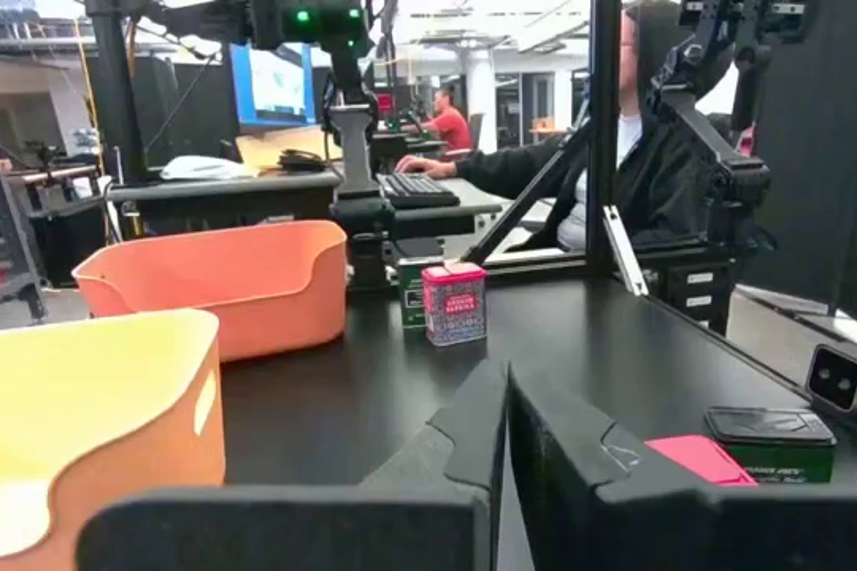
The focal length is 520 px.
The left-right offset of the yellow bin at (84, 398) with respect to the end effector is 285 mm left.
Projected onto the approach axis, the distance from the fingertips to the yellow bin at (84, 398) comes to 227 mm.
